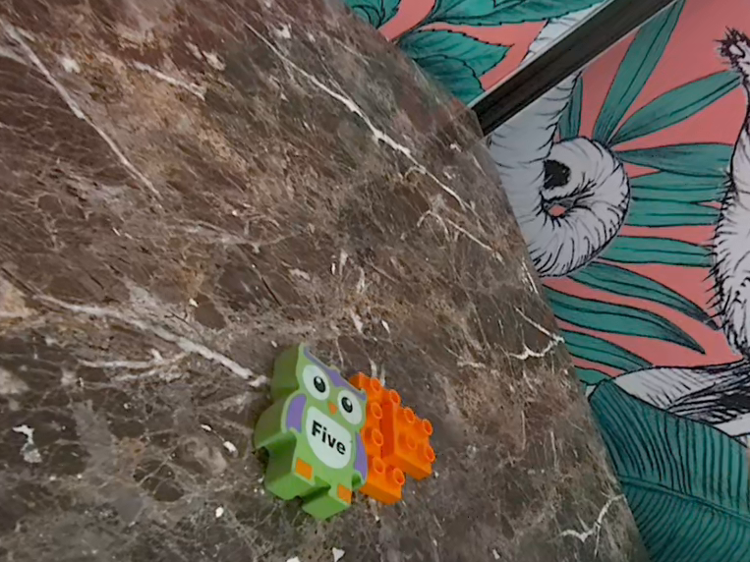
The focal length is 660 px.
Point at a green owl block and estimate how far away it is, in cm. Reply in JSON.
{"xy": [308, 435], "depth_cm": 29.9}
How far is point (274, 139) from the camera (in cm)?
41.1
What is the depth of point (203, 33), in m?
0.392
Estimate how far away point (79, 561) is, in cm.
21.2
